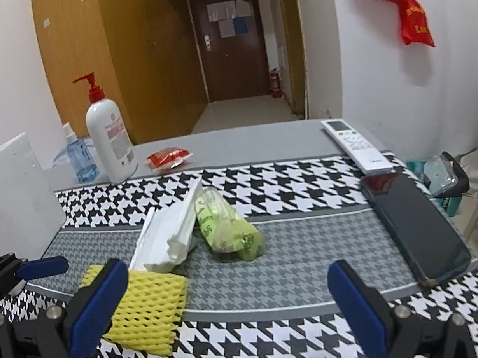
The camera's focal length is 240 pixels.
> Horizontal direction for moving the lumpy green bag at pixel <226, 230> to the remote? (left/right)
right
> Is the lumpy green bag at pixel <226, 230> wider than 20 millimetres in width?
yes
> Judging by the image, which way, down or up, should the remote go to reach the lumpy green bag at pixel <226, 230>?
down
